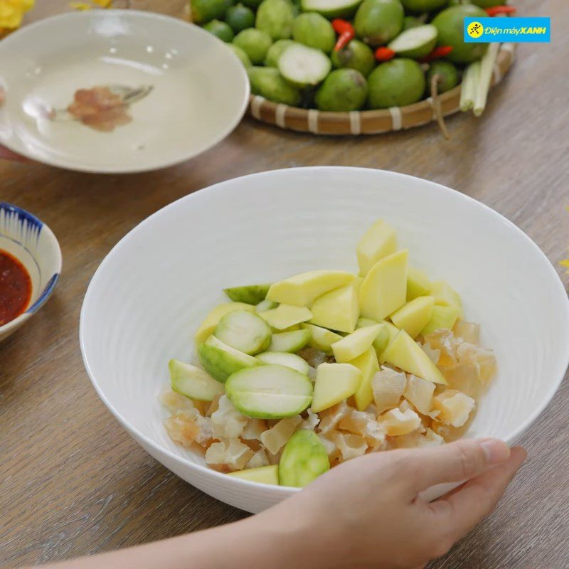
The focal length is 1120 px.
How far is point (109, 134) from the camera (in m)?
0.990
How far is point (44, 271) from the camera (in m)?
0.833
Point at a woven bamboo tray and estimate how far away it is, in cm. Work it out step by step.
Pixel: (367, 118)
Edge pixels: (252, 116), (508, 69)
Size in pixels = √((508 - 252)² + (116 - 69)²) = 260 px
Real size ≈ 23.3 cm
Distance = focal length × real size / size in pixels = 1120 × 23.3 / 260 = 100.4 cm
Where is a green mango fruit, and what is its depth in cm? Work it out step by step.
Pixel: (456, 33)
Edge pixels: (451, 7), (467, 62)
Size in pixels = √((467 - 451)² + (62 - 7)²) = 57 px
Real size ≈ 5.2 cm
Distance = focal length × real size / size in pixels = 1120 × 5.2 / 57 = 102.2 cm
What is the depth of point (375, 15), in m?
1.004
